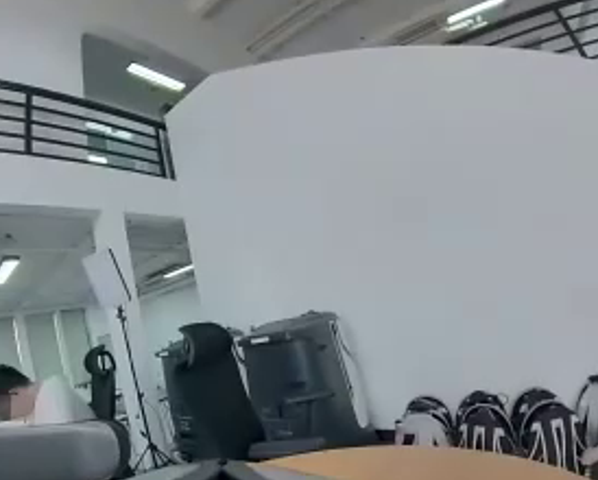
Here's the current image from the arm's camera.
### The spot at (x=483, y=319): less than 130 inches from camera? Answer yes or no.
Yes

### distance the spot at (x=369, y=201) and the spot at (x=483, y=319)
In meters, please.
1.096 meters

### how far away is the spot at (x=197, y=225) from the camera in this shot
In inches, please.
132.8 inches

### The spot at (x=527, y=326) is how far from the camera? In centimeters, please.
188.2 centimeters

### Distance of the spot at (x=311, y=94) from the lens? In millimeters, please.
2753 millimeters

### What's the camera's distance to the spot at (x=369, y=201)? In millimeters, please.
2451 millimeters

